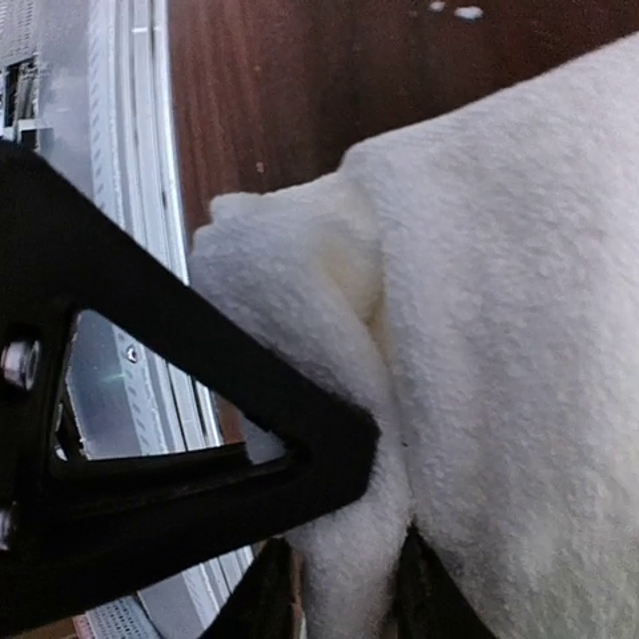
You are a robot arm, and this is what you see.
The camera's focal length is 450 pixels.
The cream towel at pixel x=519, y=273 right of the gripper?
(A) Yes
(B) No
A
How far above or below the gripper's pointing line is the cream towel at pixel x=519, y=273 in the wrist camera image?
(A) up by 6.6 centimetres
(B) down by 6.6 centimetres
A
